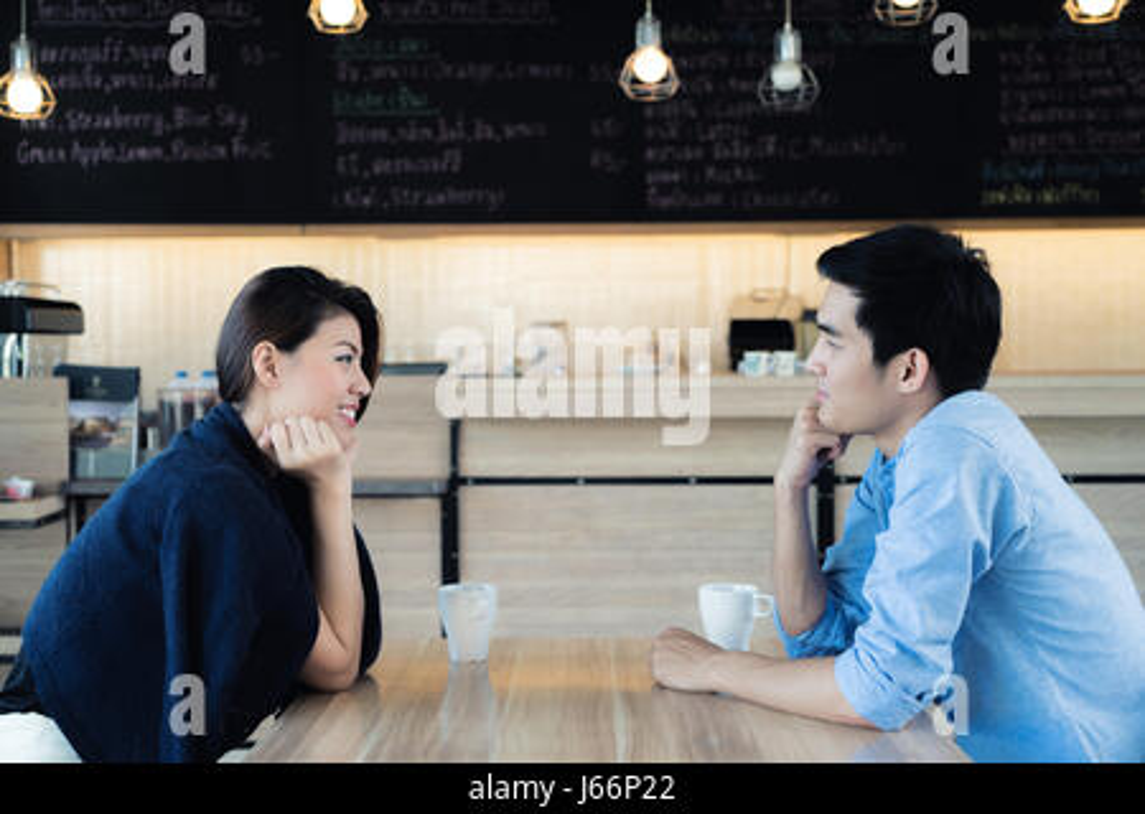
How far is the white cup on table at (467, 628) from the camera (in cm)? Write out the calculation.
Endpoints: (467, 583), (467, 663)
Actual size: about 10.0 cm
Size in the image = 663 - 583 = 80 px
Focal length: about 1040 px
Depth = focal length * actual size / size in the image = 1040 * 10.0 / 80 = 130.0 cm
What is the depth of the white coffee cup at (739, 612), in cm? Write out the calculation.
Endpoints: (697, 609), (772, 609)
Actual size: about 9.7 cm
Size in the image = 772 - 697 = 75 px
Depth = focal length * actual size / size in the image = 1040 * 9.7 / 75 = 134.5 cm
